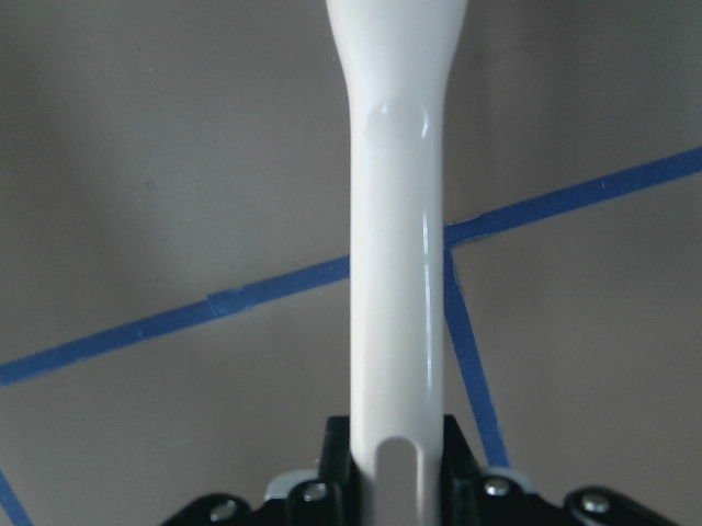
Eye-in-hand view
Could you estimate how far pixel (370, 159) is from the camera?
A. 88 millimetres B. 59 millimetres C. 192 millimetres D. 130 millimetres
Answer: D.
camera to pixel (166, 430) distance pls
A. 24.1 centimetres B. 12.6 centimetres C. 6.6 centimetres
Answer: A.
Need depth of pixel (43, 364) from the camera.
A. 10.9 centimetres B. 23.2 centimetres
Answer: B.
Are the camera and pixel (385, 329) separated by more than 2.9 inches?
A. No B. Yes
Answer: B.
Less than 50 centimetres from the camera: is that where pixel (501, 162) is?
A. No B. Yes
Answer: B.
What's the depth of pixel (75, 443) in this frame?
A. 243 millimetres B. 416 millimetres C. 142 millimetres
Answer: A.
